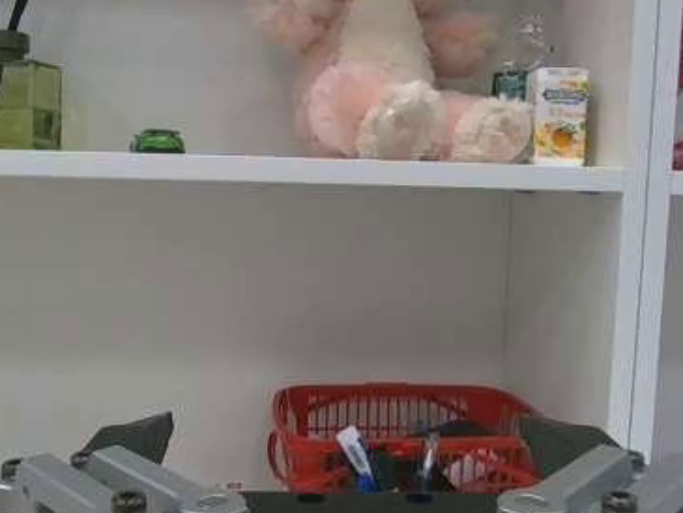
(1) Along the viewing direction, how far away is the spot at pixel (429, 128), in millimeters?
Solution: 553
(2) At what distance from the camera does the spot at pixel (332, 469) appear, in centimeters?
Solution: 61.9
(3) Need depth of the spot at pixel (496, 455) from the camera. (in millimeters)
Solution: 644
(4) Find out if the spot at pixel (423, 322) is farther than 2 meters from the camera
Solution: No.
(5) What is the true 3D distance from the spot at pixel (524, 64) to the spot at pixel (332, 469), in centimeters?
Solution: 39.1
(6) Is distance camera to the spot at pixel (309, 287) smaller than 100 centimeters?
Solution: Yes.
